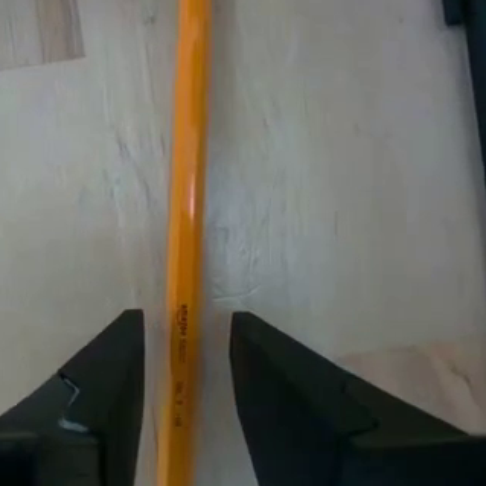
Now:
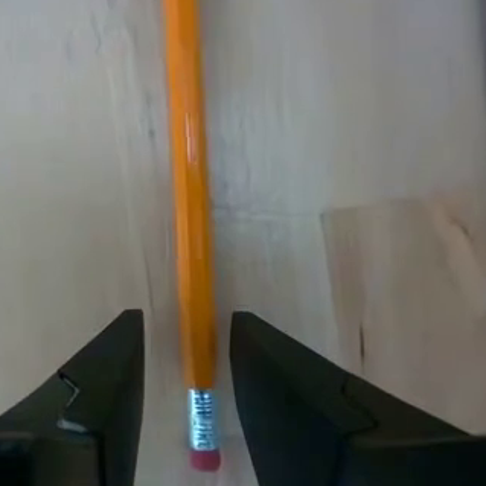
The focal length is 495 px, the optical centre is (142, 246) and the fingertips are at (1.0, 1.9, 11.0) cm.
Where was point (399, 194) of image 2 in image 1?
[400, 343]
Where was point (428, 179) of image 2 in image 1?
[428, 328]
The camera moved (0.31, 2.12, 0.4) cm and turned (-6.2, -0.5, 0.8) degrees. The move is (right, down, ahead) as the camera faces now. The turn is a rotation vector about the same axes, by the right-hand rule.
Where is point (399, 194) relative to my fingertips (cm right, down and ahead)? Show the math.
Match in image 1: (400, 343)
Lens distortion: small
Without the rotation = (400, 343) rotated by (6.2, 0.5, -0.8) degrees = (403, 285)
Shift in y = 285 - 194 = 91 px
Pixels from centre = 285 - 246 = 39 px
Depth = (focal length × move down - pixels from centre × move ahead) / shift = (495 × 2.12 - 39 × 0.4) / 91 = (1049.4 - 15.6) / 91 = 1033.8 / 91 = 11.4 cm
Right of the camera = (x - centre x) × depth / focal length = (399 - 142) × 11.4 / 495 = 5.9 cm
Down from the camera = (y - centre y) × depth / focal length = (194 - 246) × 11.4 / 495 = -1.2 cm
From the fingertips = (right, down, depth) - fingertips = (5.9, -1.2, 11.4) - (1.0, 1.9, 11.0) = (4.9, -3.1, 0.4) cm
Between the fingers? no
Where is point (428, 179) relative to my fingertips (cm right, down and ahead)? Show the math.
Match in image 1: (428, 328)
Lens distortion: small
Without the rotation = (428, 328) rotated by (6.2, 0.5, -0.8) degrees = (431, 270)
Shift in y = 270 - 179 = 91 px
Pixels from centre = 270 - 246 = 24 px
Depth = (focal length × move down - pixels from centre × move ahead) / shift = (495 × 2.12 - 24 × 0.4) / 91 = (1049.4 - 9.6) / 91 = 1039.8 / 91 = 11.4 cm
Right of the camera = (x - centre x) × depth / focal length = (428 - 142) × 11.4 / 495 = 6.6 cm
Down from the camera = (y - centre y) × depth / focal length = (179 - 246) × 11.4 / 495 = -1.5 cm
From the fingertips = (right, down, depth) - fingertips = (6.6, -1.5, 11.4) - (1.0, 1.9, 11.0) = (5.6, -3.4, 0.4) cm
Between the fingers? no
